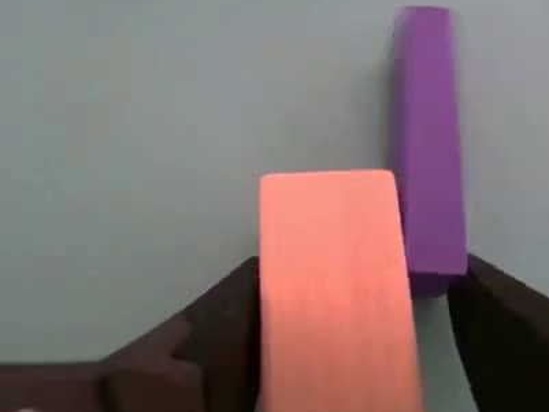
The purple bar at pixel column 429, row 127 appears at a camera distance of 10.3 centimetres.
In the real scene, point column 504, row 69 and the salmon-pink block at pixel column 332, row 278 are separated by 10.1 centimetres, point to point.
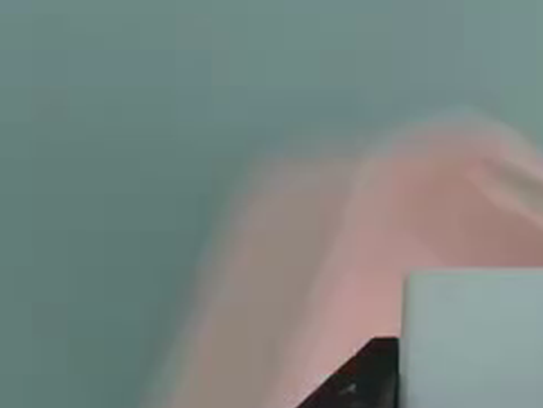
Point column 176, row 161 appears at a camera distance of 21.4 centimetres.
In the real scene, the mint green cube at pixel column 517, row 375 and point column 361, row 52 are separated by 15.9 centimetres, point to point.
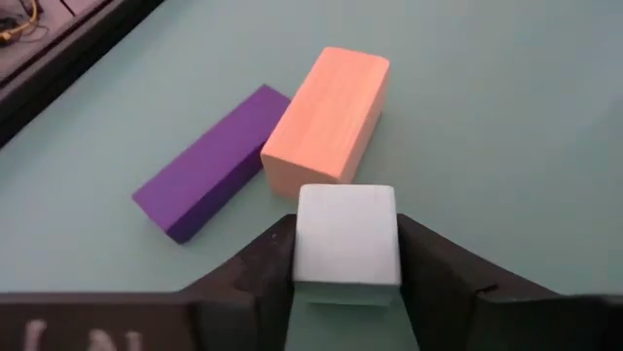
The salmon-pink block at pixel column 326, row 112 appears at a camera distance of 11.8 centimetres.
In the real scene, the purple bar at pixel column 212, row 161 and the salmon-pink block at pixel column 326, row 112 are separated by 4.9 centimetres, point to point.
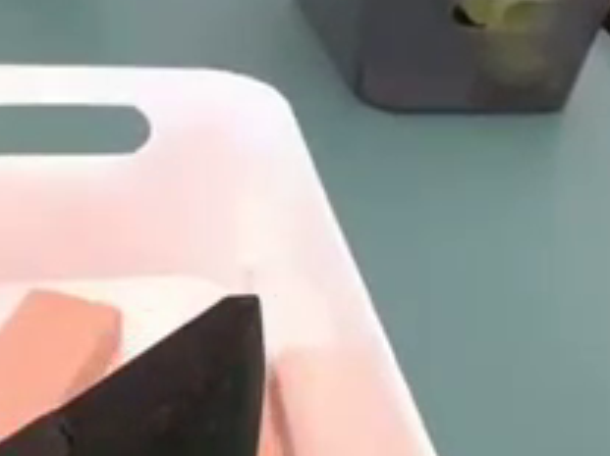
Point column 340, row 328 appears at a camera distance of 23.4 centimetres.
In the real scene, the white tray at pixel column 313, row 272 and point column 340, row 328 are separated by 2.9 centimetres, point to point.
